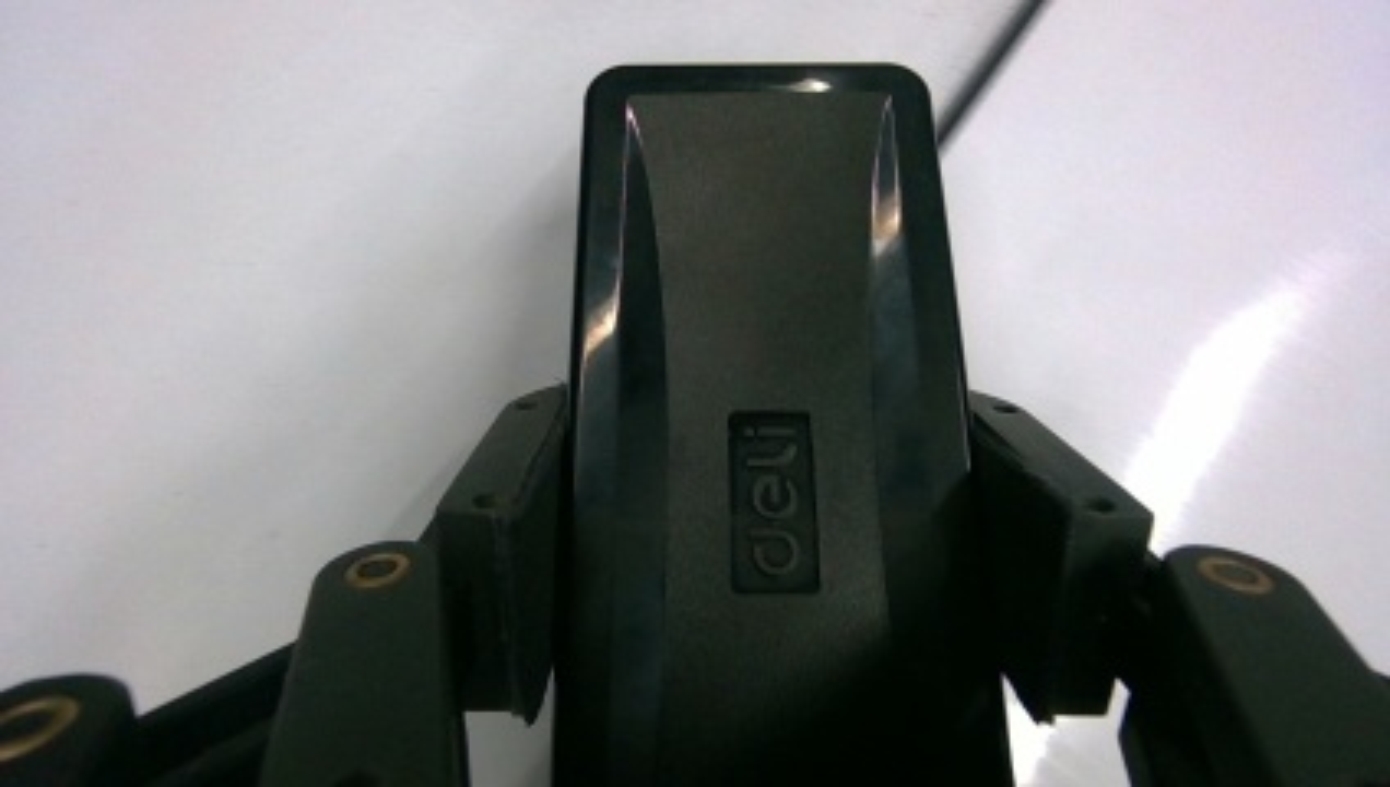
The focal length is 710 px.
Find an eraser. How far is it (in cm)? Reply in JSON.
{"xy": [762, 427], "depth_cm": 7.7}
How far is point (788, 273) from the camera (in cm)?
8.3
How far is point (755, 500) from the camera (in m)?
0.075
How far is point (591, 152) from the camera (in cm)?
8.8
